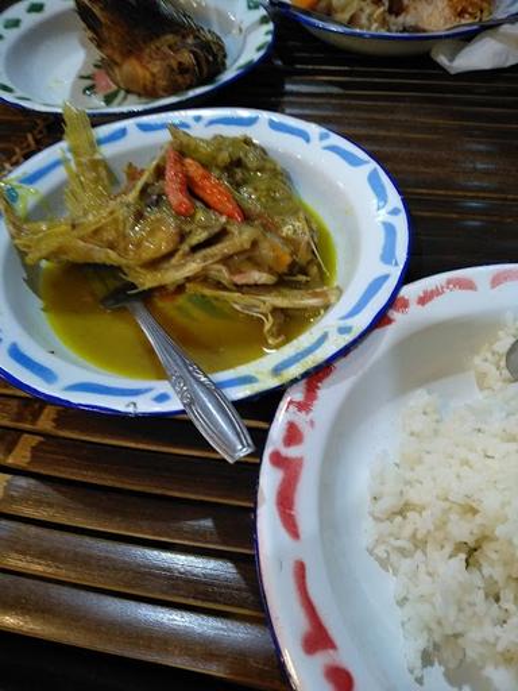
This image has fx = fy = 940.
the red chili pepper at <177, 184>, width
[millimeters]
14 mm.
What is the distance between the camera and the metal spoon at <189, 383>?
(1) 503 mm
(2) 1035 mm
1
